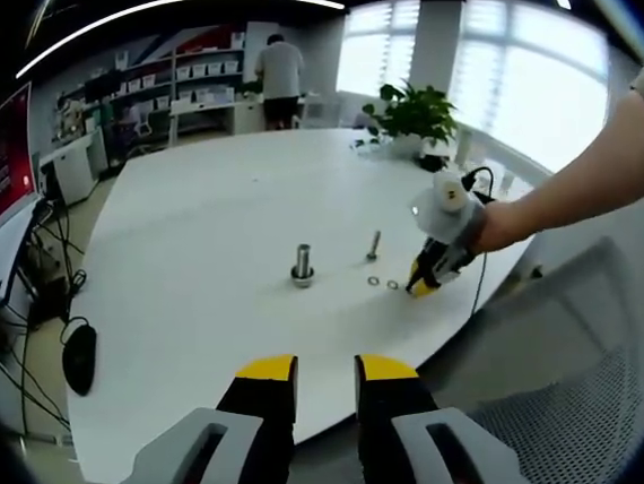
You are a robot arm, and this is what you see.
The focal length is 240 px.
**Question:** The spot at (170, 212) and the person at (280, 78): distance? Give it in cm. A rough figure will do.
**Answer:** around 242 centimeters

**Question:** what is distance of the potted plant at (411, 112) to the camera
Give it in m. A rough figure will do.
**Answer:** around 0.81 meters

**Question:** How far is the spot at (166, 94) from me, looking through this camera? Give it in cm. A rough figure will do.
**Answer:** around 330 centimeters

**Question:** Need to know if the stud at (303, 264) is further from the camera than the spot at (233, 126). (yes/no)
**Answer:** no

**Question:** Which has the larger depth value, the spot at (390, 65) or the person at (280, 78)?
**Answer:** the spot at (390, 65)

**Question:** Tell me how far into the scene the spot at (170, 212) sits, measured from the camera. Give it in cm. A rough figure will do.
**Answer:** around 48 centimeters

